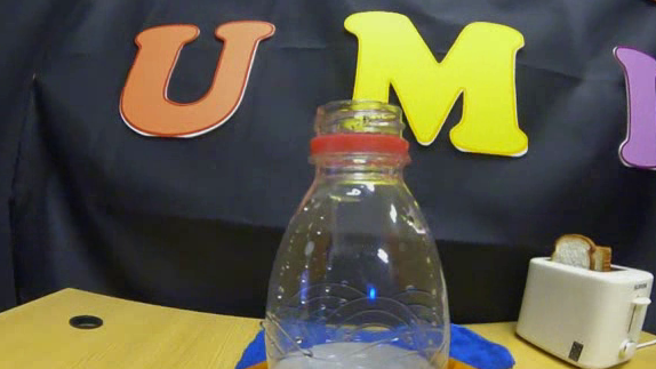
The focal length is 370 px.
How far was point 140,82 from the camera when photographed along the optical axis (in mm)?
577

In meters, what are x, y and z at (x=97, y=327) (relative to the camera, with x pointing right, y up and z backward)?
(-0.332, -0.217, -0.399)

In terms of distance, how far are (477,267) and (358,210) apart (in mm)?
527

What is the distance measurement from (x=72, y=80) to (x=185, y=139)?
0.31 m

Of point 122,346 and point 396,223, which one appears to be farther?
point 122,346

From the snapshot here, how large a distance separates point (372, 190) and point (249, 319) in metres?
0.52

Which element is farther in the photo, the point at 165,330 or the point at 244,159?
the point at 244,159

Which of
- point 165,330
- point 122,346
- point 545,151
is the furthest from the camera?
point 545,151

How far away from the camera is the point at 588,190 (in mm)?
535

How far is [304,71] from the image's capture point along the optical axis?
1.919 feet

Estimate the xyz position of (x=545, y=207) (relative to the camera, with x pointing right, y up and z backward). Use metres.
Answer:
(0.371, -0.039, -0.539)

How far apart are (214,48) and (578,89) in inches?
26.83

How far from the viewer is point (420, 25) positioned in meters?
0.59

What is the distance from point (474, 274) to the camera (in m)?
0.55

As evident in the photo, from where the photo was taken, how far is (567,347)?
36.9 cm

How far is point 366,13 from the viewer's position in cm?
59.7

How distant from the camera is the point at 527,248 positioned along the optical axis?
21.23 inches

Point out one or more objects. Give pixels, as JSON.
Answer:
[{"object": "water bottle", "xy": [356, 331]}]
